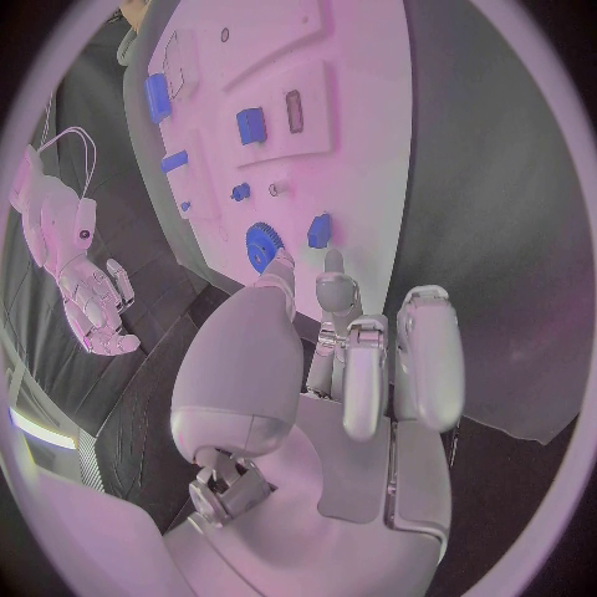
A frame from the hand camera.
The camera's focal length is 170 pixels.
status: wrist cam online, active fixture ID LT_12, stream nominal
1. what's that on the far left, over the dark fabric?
It's another robotic hand, pale with jointed fingers.
2. Say the depth of pixel 407,245. Report lengths in m. Roughly is fine.
Estimated at 0.11 m.
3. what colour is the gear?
Blue
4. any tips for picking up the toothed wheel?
Grip it lightly by opposite sides of its rim and keep it level so the teeth don't snag.
5. Find the depth of the peg near 319,229. Report lengths in m. Roughly is fine.
0.13 m from the camera.
6. Which one is more distant from the lens: pixel 152,291 or pixel 215,151?
Pixel 152,291, by depth.
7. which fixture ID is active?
LT_12
